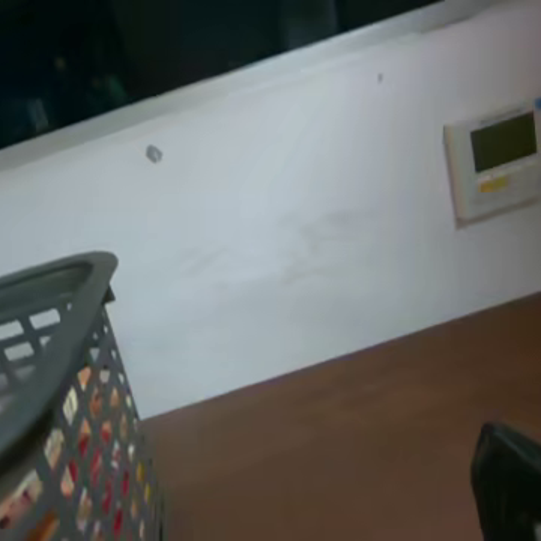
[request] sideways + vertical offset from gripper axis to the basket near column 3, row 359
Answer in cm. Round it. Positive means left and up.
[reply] (+21, -20)
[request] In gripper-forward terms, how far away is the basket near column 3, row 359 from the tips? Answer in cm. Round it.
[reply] 31
